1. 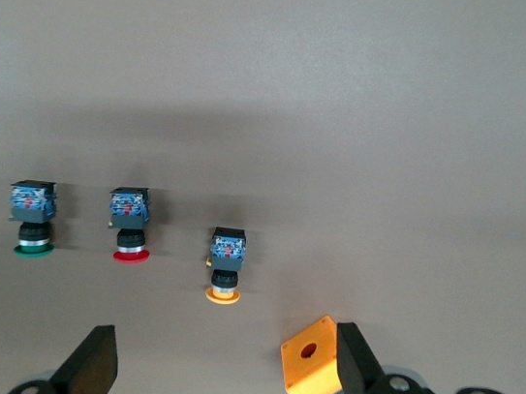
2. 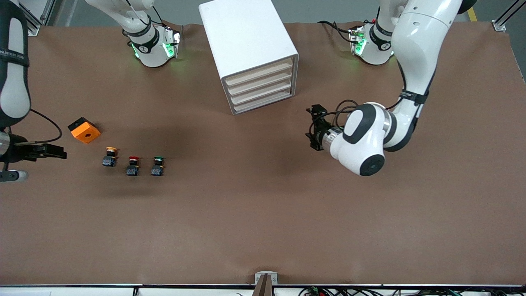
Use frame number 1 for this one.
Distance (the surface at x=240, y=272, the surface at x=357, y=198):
15.9 centimetres
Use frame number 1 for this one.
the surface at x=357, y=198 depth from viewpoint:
41.7 centimetres
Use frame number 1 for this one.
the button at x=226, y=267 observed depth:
40.3 centimetres
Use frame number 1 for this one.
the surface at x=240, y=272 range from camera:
43.9 centimetres
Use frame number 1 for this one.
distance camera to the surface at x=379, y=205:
42.0 centimetres
